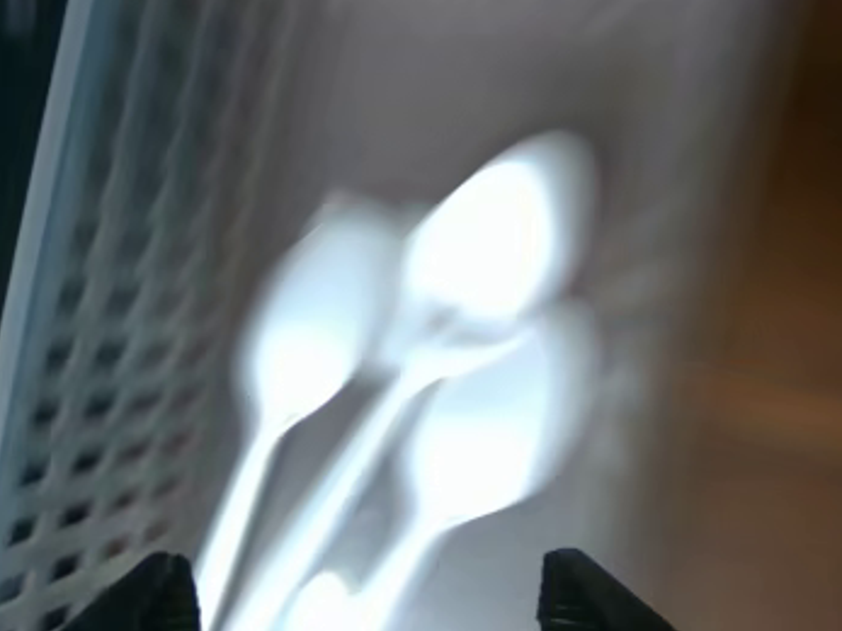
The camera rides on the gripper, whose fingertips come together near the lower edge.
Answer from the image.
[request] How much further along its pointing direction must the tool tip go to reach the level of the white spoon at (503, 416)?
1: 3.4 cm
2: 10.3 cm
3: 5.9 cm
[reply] 2
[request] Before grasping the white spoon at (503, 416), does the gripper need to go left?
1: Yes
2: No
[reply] 2
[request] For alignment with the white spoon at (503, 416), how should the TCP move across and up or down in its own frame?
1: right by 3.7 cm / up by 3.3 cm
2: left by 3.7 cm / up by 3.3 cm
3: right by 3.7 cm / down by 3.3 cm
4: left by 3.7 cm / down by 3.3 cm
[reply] 3
